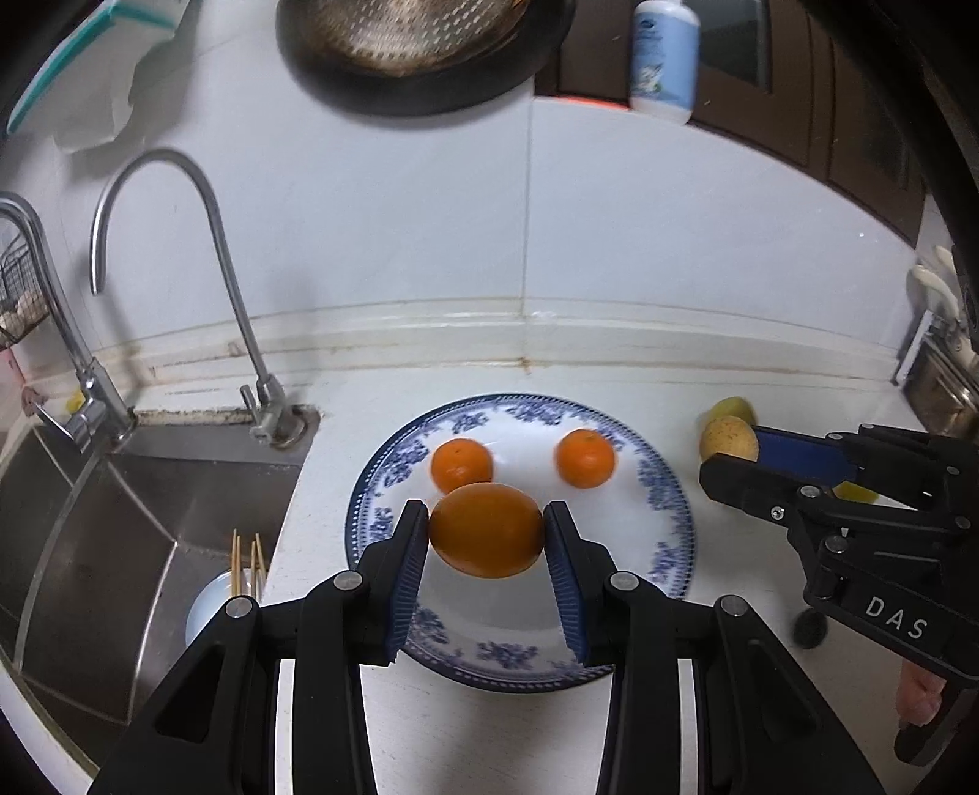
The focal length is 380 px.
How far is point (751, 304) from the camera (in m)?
0.330
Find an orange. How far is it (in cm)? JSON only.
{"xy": [484, 528], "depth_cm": 10.7}
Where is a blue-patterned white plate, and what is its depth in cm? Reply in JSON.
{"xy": [481, 633], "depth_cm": 17.3}
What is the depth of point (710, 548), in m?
0.210
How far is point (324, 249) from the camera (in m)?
0.291
